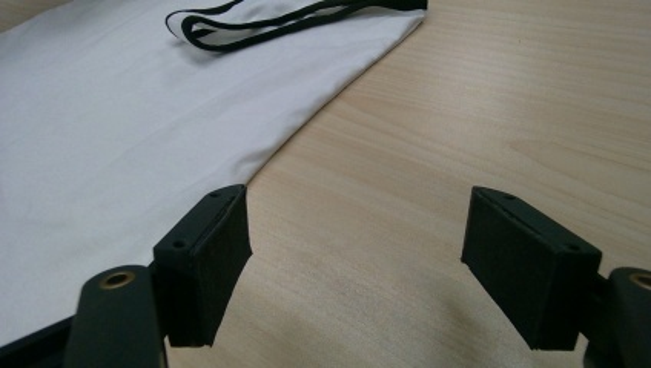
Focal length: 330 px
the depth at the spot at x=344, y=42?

227 mm.

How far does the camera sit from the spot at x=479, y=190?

90 mm.

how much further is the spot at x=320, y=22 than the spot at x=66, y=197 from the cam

79 mm.

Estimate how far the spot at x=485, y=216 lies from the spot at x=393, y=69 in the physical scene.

143 mm.

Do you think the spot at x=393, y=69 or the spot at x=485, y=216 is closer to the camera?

The spot at x=485, y=216.

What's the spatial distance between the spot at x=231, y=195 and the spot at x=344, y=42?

174 mm.

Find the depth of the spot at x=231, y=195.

89 mm.

